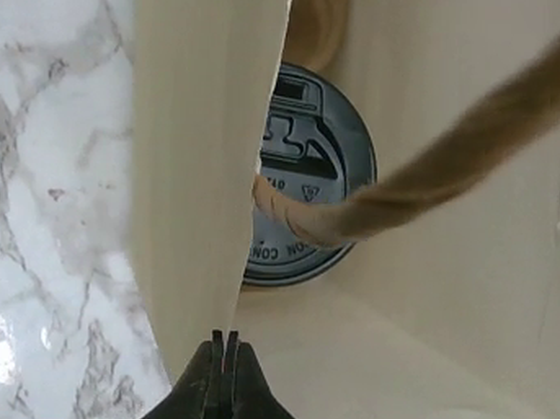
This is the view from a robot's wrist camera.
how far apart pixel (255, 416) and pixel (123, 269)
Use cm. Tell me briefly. Straight line: 30.3 cm.
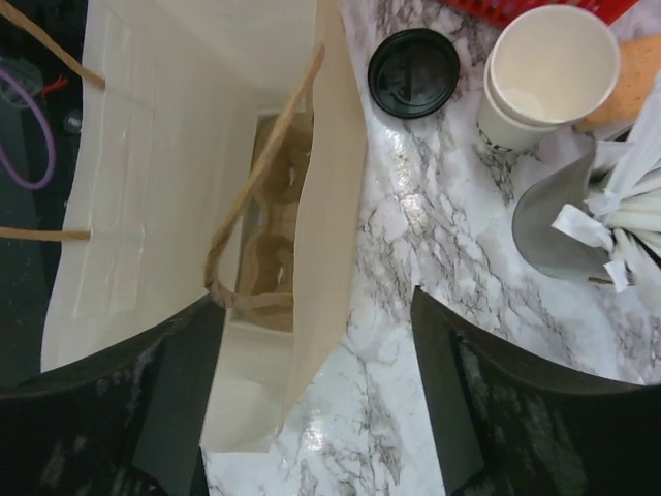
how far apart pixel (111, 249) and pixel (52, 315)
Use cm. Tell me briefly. Straight line: 4.6 cm.
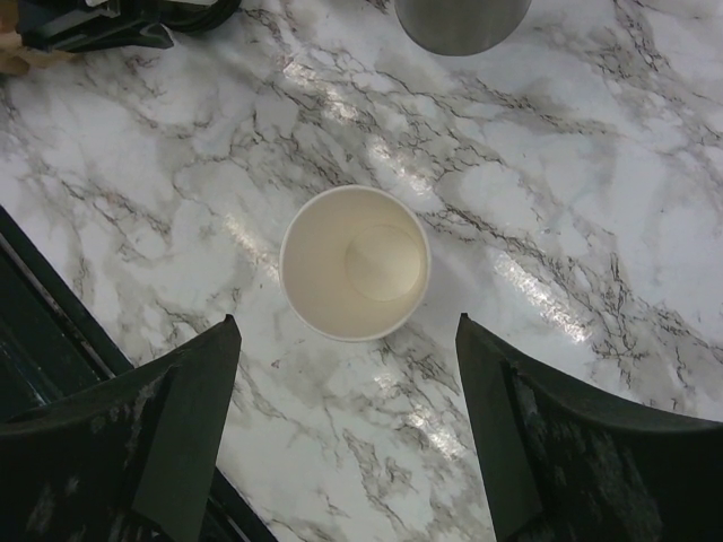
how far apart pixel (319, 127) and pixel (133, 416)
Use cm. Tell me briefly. Straight line: 32.1 cm.
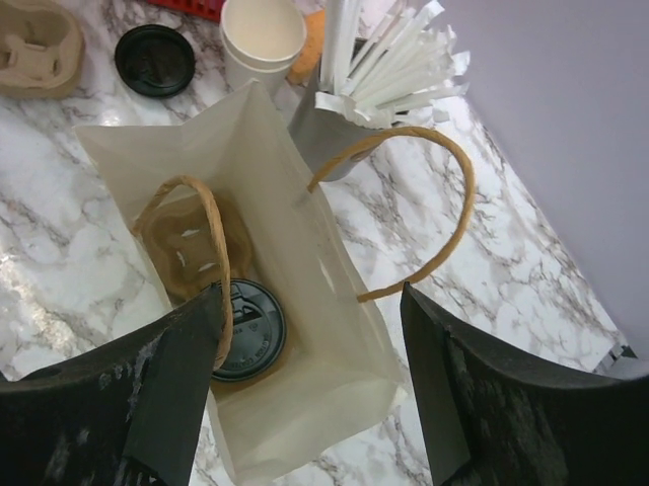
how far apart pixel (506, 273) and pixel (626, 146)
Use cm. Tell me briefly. Straight line: 22.6 cm.
